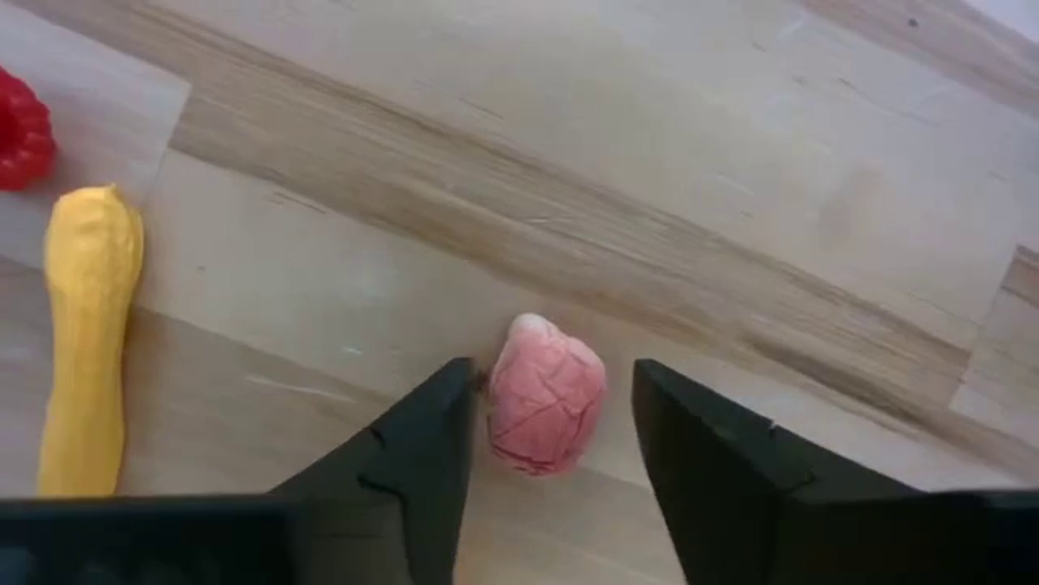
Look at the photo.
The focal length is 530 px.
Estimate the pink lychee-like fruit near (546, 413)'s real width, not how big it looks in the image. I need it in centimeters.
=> around 2.2 centimeters
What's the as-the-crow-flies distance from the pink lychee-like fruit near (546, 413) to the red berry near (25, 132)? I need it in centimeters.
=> around 10.2 centimeters
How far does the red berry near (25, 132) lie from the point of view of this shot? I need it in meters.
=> around 0.088 meters
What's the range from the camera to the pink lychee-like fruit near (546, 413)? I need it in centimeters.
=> around 9.8 centimeters
